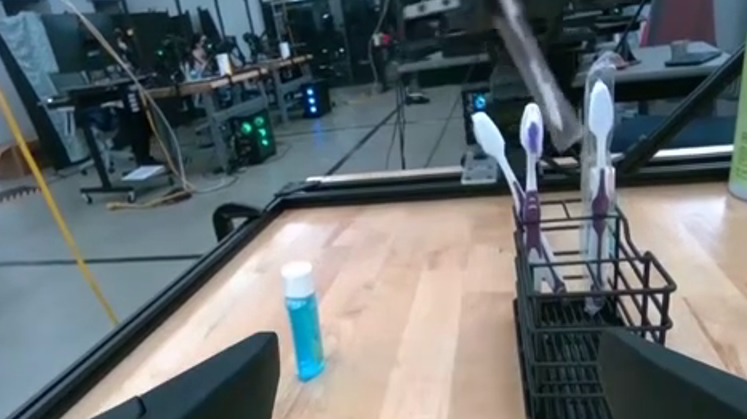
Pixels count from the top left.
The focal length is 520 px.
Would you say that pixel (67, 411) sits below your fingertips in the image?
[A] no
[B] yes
[B]
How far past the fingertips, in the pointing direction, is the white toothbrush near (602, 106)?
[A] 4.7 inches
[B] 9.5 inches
[B]
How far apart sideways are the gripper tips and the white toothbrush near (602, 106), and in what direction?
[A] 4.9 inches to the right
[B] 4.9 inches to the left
[A]
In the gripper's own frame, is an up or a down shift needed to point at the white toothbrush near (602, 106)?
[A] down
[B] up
[B]
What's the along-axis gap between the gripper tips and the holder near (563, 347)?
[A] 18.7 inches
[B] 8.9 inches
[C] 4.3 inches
[B]
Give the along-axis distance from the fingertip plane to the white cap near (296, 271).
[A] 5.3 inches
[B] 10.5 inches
[B]
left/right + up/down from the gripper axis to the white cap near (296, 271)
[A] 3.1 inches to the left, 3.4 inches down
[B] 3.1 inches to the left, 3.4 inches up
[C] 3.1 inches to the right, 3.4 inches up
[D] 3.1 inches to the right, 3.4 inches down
[A]
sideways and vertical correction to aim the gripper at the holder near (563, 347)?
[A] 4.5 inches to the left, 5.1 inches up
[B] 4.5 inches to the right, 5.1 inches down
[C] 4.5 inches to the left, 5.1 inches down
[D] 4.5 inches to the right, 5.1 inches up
[B]
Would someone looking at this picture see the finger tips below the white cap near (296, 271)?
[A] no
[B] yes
[B]
